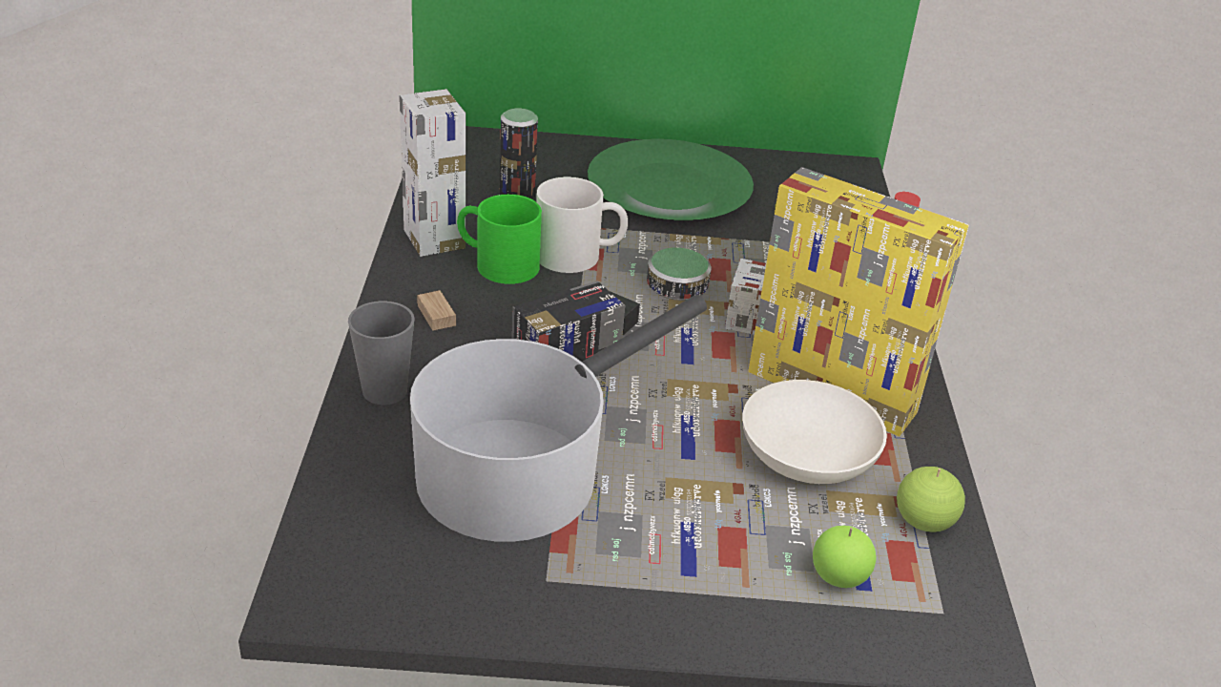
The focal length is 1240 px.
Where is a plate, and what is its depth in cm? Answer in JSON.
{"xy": [671, 178], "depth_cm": 192.4}
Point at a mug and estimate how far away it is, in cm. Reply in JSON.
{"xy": [506, 243], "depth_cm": 162.9}
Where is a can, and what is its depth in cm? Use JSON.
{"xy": [678, 273], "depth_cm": 165.0}
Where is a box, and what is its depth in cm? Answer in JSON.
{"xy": [571, 320], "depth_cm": 147.8}
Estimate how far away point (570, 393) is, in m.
1.377
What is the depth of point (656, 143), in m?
1.990
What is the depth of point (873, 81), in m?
1.960
